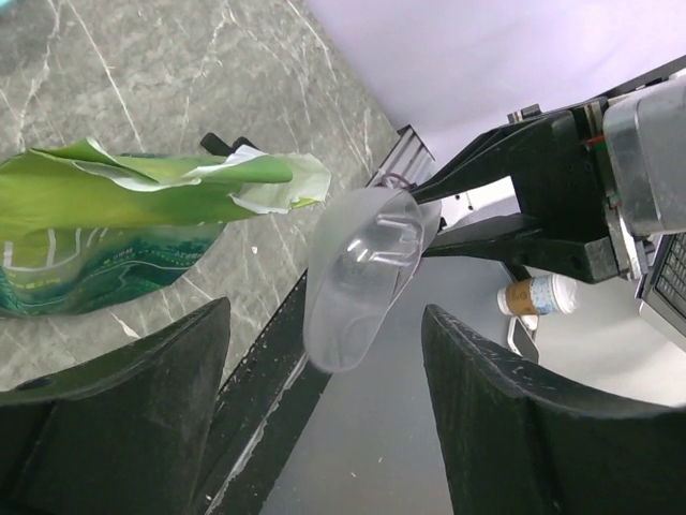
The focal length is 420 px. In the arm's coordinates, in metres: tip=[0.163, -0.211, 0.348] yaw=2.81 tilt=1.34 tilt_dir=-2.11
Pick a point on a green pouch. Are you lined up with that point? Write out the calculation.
Green pouch: pixel (91, 256)
Going straight down, the gripper lands at: (96, 377)
Offset right in the image ≈ -0.049 m
Offset up in the image ≈ 0.062 m
Image right, in the arm's axes = (cos(yaw), sin(yaw)) = (cos(2.81), sin(2.81)) = (-0.946, 0.326)
Image up, in the arm's axes = (-sin(yaw), cos(yaw)) = (-0.326, -0.946)
Move = offset right * image right + offset up * image up = -0.049 * (-0.946, 0.326) + 0.062 * (-0.326, -0.946) = (0.026, -0.075) m
Goal = tip + move = (0.163, -0.211) + (0.026, -0.075) = (0.189, -0.286) m
Distance to move = sqrt(0.026^2 + (-0.075)^2) = 0.079 m
Lined up (within 0.02 m)? 0.079 >= 0.02, so no
